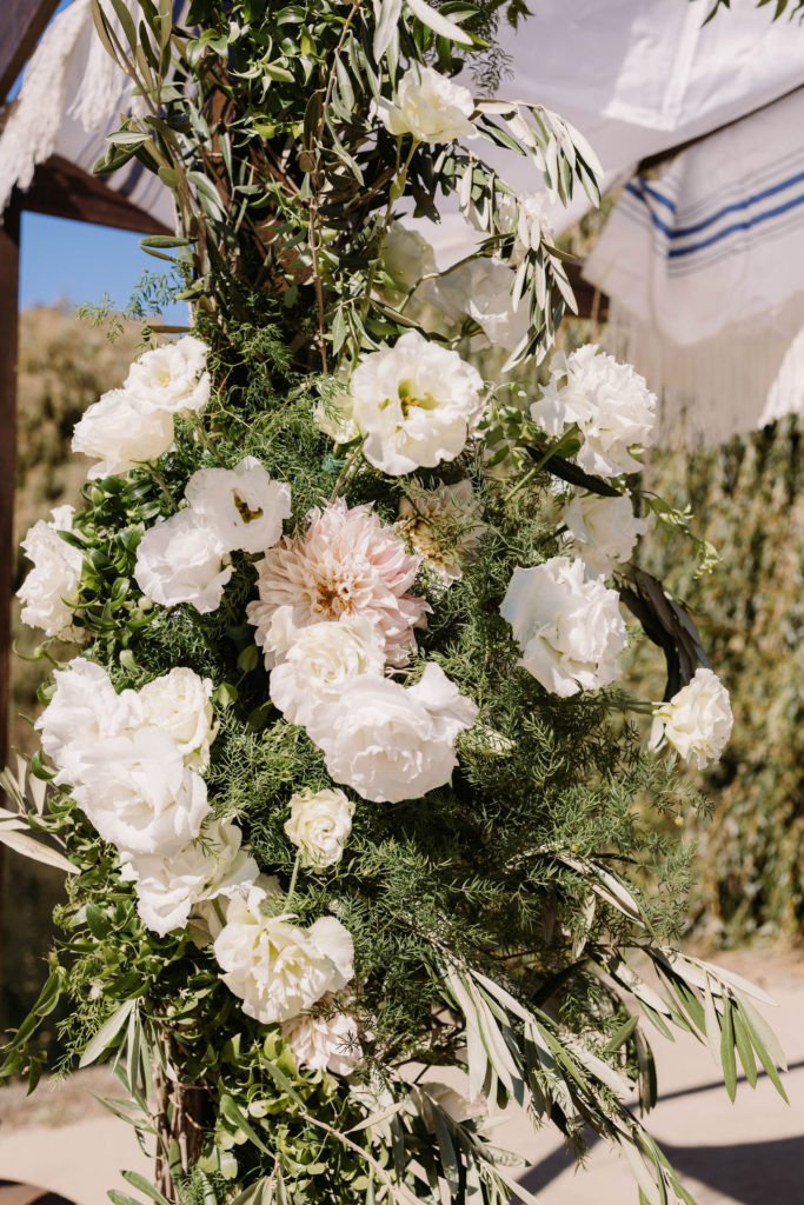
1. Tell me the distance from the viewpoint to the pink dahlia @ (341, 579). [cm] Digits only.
89.5
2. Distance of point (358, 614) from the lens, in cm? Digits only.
88.1
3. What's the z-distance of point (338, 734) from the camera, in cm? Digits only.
82.0
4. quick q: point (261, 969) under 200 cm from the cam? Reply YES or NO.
YES
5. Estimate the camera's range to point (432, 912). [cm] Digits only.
88.2
